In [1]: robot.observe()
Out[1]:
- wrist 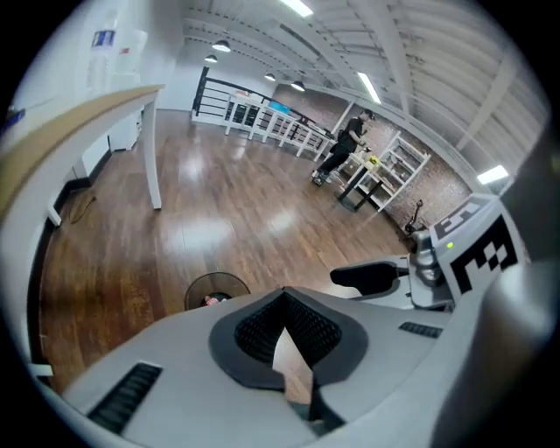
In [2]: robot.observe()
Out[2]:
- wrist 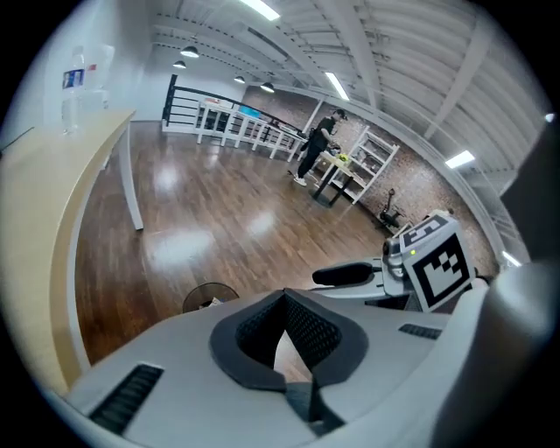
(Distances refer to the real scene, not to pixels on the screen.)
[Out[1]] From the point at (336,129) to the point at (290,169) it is 3.41 m.
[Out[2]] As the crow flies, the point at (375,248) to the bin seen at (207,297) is 2.56 m.
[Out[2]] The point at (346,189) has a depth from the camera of 3.67 m.
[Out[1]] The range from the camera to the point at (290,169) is 2.14 m.
